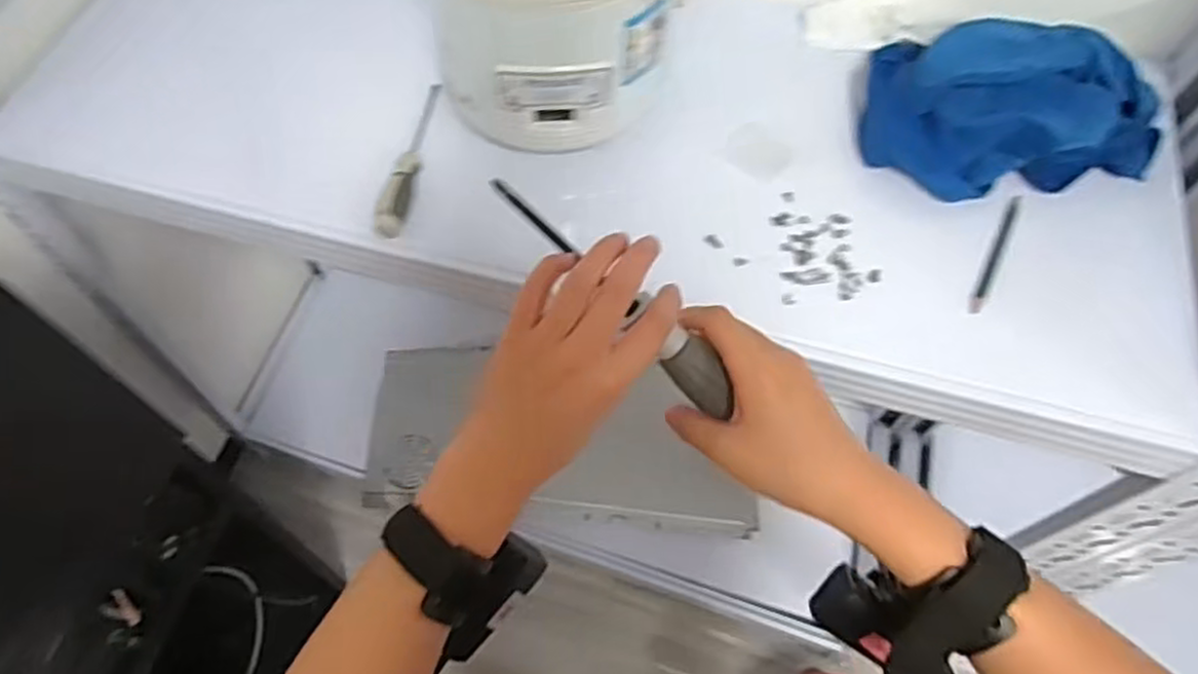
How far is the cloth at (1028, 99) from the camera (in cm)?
63.7
